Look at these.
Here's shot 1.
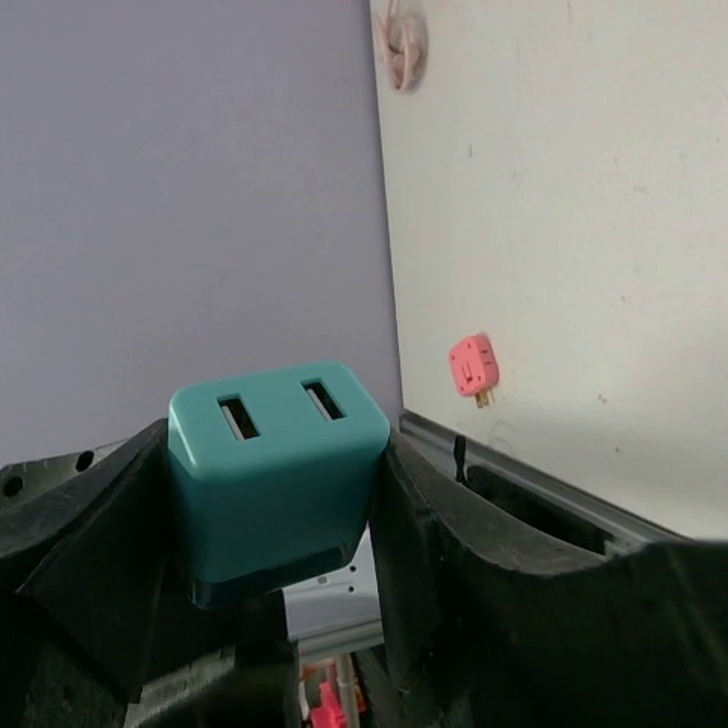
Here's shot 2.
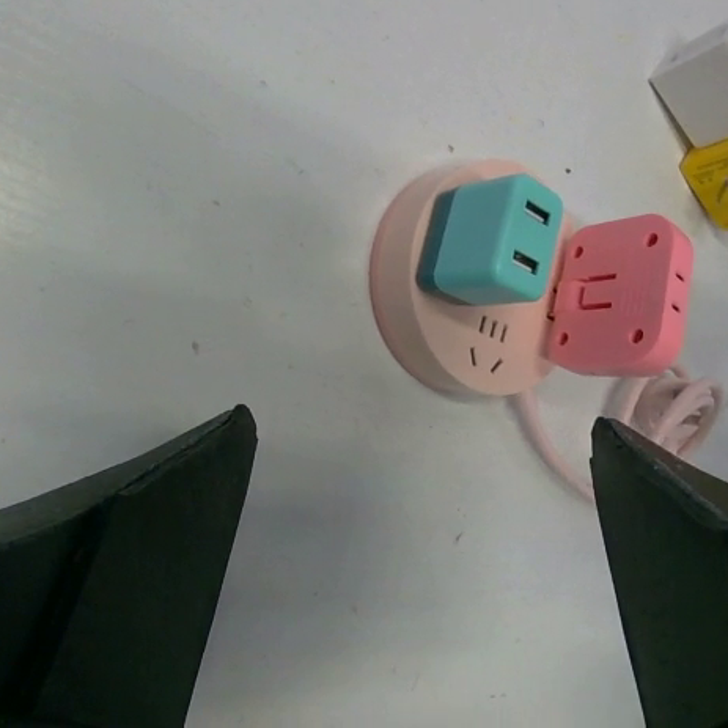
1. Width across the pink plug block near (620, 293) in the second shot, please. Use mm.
I'd put it at 57 mm.
